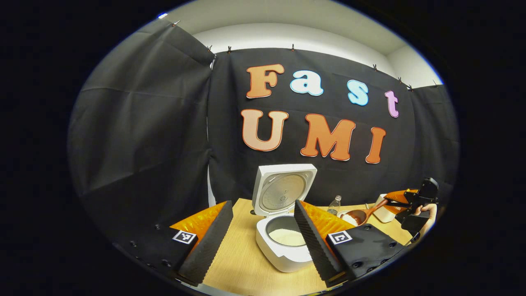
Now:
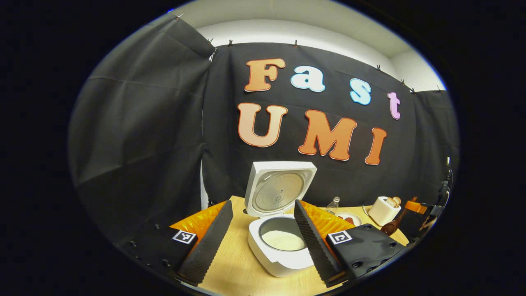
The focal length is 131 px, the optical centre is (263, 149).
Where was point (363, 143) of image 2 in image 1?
[363, 143]
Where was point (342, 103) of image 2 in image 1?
[341, 105]
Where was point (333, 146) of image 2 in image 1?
[334, 147]
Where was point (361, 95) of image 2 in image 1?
[359, 97]
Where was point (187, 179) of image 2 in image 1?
[195, 183]
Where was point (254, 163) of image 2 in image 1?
[260, 167]
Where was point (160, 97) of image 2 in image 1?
[166, 106]
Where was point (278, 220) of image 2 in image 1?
[283, 219]
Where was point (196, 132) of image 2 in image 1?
[202, 139]
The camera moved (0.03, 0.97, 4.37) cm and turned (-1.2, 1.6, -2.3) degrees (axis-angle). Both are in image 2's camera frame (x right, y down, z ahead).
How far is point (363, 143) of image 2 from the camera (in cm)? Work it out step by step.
Match in image 1: (363, 143)
Lens distortion: too large to triangulate
Depth ≈ 71.9 cm
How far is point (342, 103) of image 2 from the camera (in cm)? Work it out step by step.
Match in image 1: (341, 105)
Lens distortion: too large to triangulate
Depth ≈ 71.0 cm
